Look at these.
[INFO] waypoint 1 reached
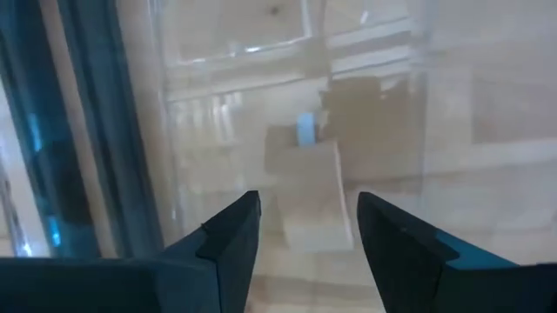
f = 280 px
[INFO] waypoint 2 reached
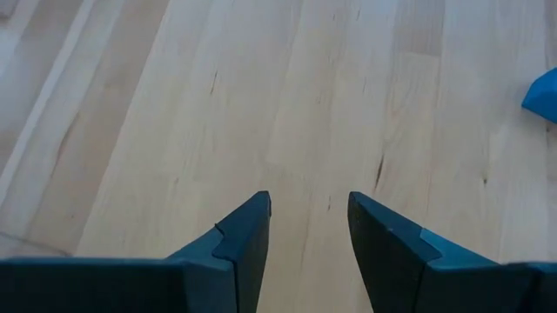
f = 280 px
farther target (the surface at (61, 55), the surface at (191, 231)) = surface at (61, 55)
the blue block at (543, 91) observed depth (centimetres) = 23.6
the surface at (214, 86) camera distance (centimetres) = 27.0
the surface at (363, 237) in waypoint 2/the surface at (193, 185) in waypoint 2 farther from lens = surface at (193, 185) in waypoint 2
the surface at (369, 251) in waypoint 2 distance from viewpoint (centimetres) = 8.3
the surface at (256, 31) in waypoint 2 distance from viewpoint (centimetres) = 28.5
